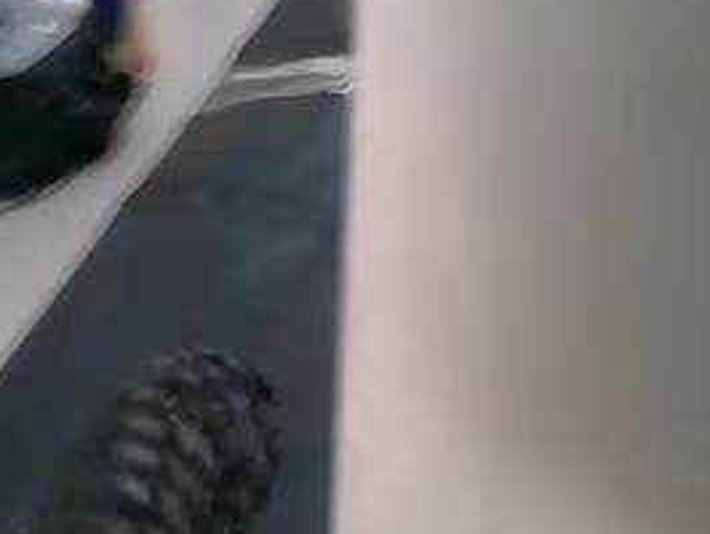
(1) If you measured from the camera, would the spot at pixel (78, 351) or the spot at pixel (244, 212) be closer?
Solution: The spot at pixel (78, 351)
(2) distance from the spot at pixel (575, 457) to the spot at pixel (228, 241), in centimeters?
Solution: Approximately 34.8 centimeters
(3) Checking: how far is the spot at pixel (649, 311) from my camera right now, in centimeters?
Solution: Approximately 3.6 centimeters
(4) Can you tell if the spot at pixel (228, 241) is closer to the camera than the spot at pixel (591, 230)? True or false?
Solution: False
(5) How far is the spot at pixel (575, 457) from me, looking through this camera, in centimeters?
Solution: Approximately 4.1 centimeters
